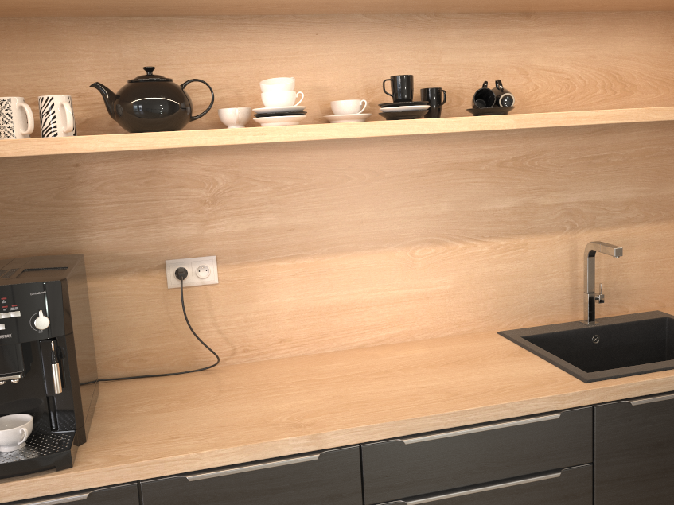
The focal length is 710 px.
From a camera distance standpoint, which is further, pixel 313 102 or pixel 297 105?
pixel 313 102

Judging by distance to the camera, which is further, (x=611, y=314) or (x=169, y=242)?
(x=611, y=314)

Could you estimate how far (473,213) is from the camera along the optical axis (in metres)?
2.28

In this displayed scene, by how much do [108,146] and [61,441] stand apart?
2.30 ft

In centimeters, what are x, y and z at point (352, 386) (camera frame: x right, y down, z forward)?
(4, 36, 192)

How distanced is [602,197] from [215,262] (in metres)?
1.32

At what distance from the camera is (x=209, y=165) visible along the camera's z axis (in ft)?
6.76

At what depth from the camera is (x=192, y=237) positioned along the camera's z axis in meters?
2.08

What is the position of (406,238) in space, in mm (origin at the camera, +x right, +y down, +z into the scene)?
(220, -43, 2237)

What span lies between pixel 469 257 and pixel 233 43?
0.99m

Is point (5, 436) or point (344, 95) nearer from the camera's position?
point (5, 436)

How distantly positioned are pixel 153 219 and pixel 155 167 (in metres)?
0.15

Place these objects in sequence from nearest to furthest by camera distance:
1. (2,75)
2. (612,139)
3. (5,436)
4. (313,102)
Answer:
(5,436)
(2,75)
(313,102)
(612,139)

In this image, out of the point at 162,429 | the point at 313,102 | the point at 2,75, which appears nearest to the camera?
the point at 162,429

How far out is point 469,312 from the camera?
91.6 inches

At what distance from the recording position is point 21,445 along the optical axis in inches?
61.4

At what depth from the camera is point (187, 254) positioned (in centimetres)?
208

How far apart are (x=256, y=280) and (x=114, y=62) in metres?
0.74

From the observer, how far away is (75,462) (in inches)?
61.3

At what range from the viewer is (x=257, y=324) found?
2163mm

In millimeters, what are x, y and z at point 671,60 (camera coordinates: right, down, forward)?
(1138, -655, 2370)

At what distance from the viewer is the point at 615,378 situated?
1849 mm

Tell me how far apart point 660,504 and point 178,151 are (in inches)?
65.1
